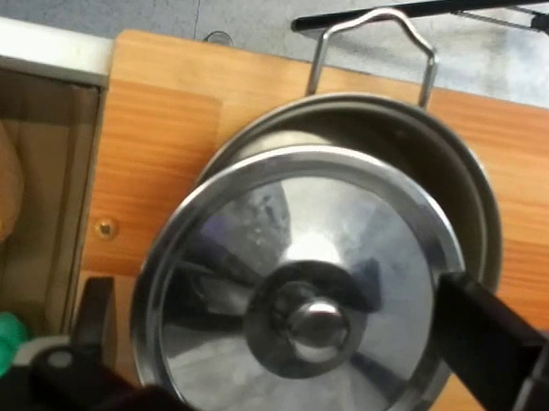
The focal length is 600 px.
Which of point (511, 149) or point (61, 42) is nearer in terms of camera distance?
point (61, 42)

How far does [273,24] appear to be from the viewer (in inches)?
31.79

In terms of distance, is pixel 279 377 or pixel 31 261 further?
pixel 31 261

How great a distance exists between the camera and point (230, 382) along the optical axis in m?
0.17

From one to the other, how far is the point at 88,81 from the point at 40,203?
0.241 ft

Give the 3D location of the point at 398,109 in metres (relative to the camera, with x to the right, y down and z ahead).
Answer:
(0.034, -0.027, 0.181)

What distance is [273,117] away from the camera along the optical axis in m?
0.17

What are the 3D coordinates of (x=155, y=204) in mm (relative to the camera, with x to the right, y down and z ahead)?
(-39, 0, 193)

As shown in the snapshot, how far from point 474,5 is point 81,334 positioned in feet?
2.20

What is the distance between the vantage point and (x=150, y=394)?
9.1 centimetres

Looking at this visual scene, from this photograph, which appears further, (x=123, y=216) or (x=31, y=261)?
(x=31, y=261)

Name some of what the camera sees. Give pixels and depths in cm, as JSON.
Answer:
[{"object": "small grey metal pot", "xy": [484, 220], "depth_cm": 19.1}, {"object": "round grey lid", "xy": [230, 267], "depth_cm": 16.8}]

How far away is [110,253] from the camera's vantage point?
0.624 feet

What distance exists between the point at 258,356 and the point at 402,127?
79 mm

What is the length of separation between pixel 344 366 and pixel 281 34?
689 millimetres

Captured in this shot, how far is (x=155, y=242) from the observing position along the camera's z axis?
0.528 feet

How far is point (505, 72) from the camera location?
934 millimetres

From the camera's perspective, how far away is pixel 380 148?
0.629 ft
